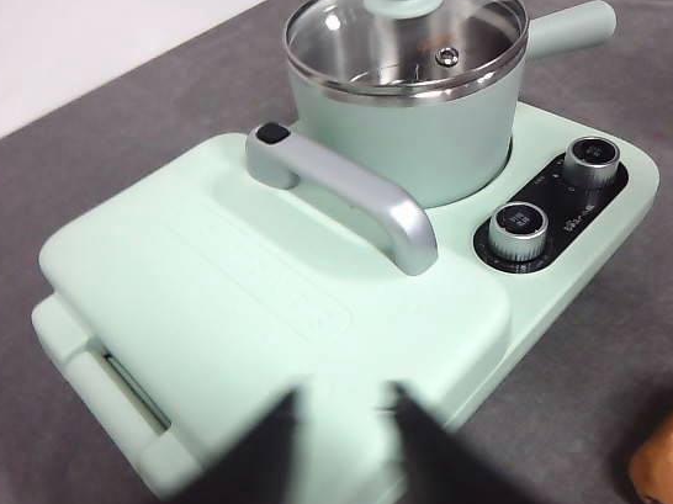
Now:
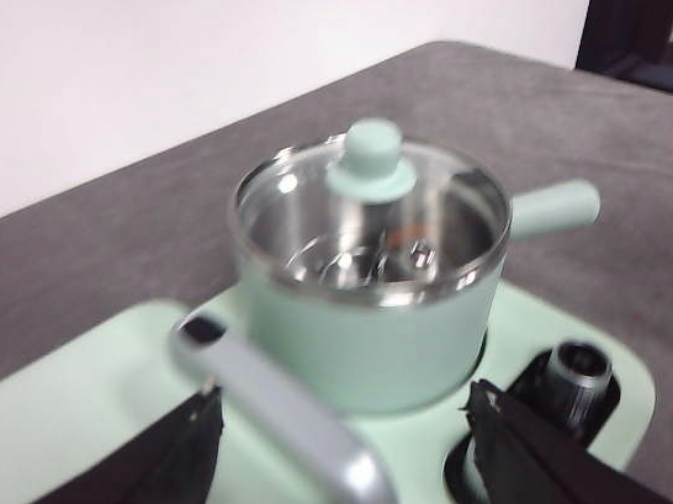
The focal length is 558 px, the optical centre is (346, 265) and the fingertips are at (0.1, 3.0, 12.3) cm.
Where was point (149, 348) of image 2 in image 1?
[230, 161]
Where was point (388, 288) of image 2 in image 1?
[422, 85]
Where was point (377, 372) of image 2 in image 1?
[419, 164]
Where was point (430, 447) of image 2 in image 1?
[463, 225]
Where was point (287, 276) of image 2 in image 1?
[338, 83]
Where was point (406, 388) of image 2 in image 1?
[445, 180]
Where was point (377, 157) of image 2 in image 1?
out of view
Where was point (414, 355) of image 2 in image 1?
[448, 147]
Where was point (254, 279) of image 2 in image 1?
[311, 98]
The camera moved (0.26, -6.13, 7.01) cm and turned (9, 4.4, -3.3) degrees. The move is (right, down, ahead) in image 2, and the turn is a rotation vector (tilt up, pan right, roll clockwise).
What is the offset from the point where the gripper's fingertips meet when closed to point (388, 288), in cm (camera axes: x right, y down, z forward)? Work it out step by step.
Match in image 1: (422, 85)
Lens distortion: small
With the camera's turn undone = (422, 85) rotated by (-9, -4.4, 3.3) degrees = (384, 182)
Shift in y = 182 - 288 = -106 px
Pixels from centre = 182 - 265 = -83 px
Depth = (focal length × move down - pixels from centre × move ahead) / shift = (558 × (-6.13) - (-83) × 7.01) / (-106) = (-3420.54 - (-581.83)) / (-106) = -2838.71 / (-106) = 26.8 cm
Right of the camera = (x - centre x) × depth / focal length = (388 - 346) × 26.8 / 558 = 2.0 cm
Down from the camera = (y - centre y) × depth / focal length = (288 - 265) × 26.8 / 558 = 1.1 cm
Offset = (right, down, depth) - fingertips = (2.0, 1.1, 26.8) - (0.1, 3.0, 12.3) = (1.9, -1.9, 14.5) cm
If I closed now, would that point be between the fingertips? no
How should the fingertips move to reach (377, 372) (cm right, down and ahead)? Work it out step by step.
Match in image 1: (419, 164)
Lens distortion: small
With the camera's turn undone = (419, 164) rotated by (-9, -4.4, 3.3) degrees = (378, 256)
Shift in y = 256 - 372 = -116 px
Pixels from centre = 256 - 265 = -9 px
Depth = (focal length × move down - pixels from centre × move ahead) / shift = (558 × (-6.13) - (-9) × 7.01) / (-116) = (-3420.54 - (-63.09)) / (-116) = -3357.45 / (-116) = 28.9 cm
Right of the camera = (x - centre x) × depth / focal length = (377 - 346) × 28.9 / 558 = 1.6 cm
Down from the camera = (y - centre y) × depth / focal length = (372 - 265) × 28.9 / 558 = 5.5 cm
Offset = (right, down, depth) - fingertips = (1.6, 5.5, 28.9) - (0.1, 3.0, 12.3) = (1.5, 2.5, 16.6) cm
If I closed now, would that point be between the fingertips? no
